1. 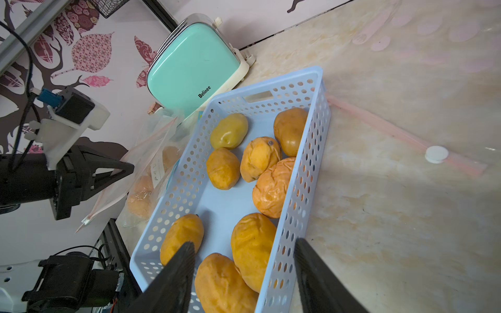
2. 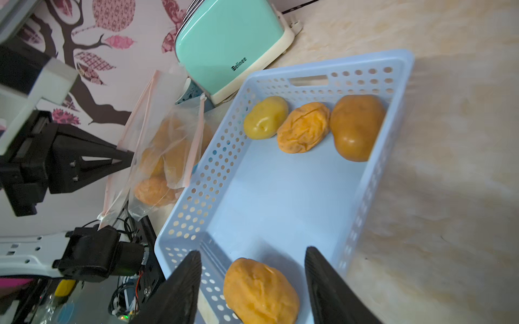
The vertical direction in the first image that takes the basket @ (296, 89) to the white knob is down.
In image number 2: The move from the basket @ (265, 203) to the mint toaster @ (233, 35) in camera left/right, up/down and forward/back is 2.6 inches to the left, 12.9 inches up and 4.4 inches forward.
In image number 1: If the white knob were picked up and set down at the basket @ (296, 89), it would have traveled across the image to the left.
